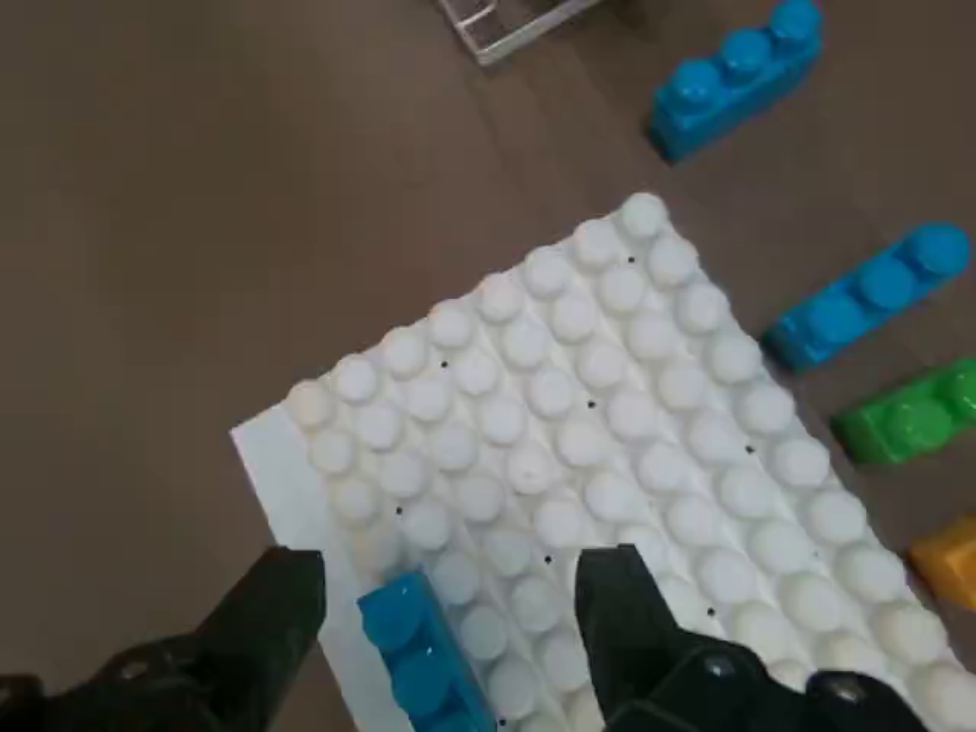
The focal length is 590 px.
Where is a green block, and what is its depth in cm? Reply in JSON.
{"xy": [906, 423], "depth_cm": 28.4}
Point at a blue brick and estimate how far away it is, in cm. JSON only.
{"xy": [435, 687], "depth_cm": 26.9}
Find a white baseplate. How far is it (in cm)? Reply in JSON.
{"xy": [584, 403], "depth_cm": 33.3}
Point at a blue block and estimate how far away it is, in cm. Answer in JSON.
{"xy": [757, 67], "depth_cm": 32.5}
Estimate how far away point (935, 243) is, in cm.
29.2
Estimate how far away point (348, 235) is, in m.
0.392
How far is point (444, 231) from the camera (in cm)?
38.5
